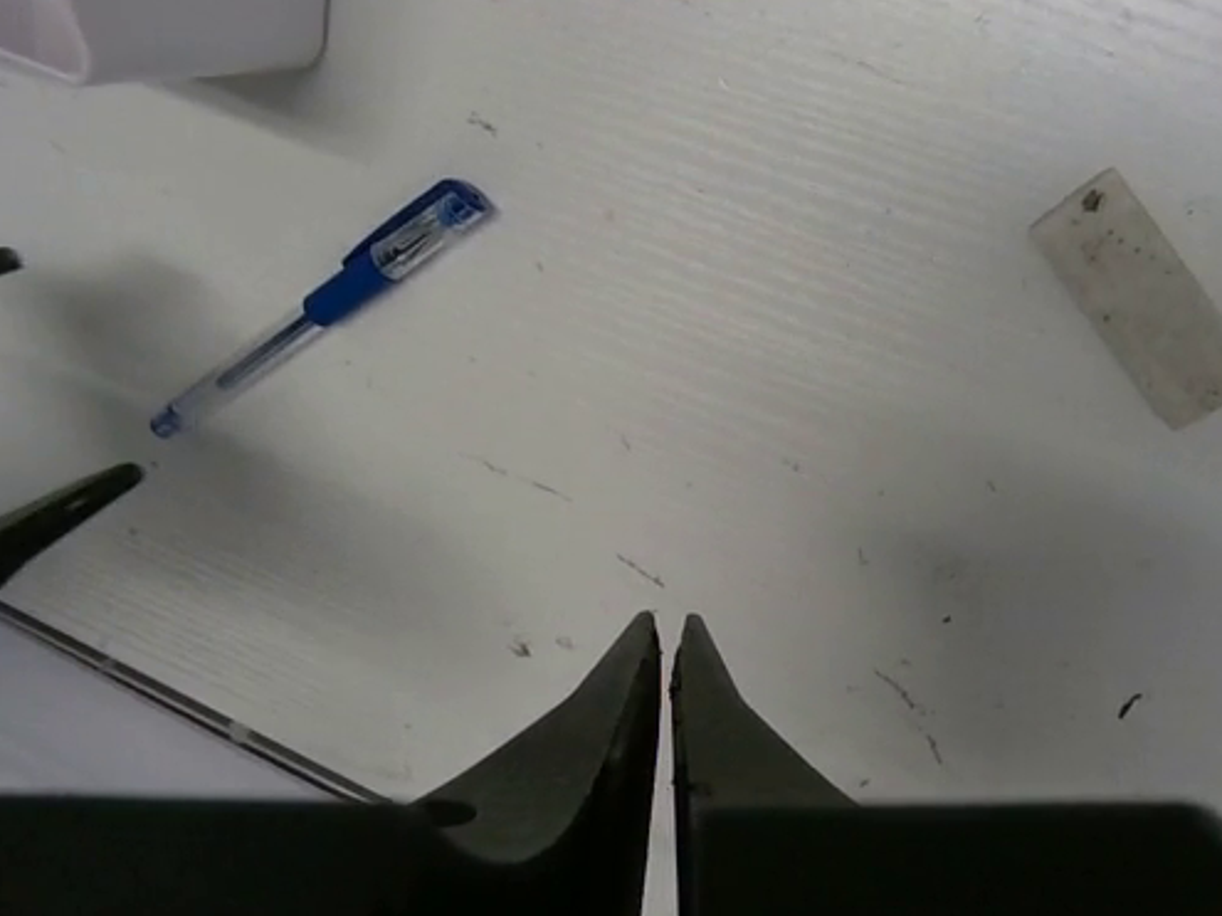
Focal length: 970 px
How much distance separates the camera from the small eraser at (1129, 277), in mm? 198 mm, roughly.
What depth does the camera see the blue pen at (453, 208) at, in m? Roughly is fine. Around 0.24 m.
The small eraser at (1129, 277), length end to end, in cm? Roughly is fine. I'd say 5 cm.
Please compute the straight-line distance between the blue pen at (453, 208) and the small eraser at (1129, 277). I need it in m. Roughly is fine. Straight line: 0.16 m.
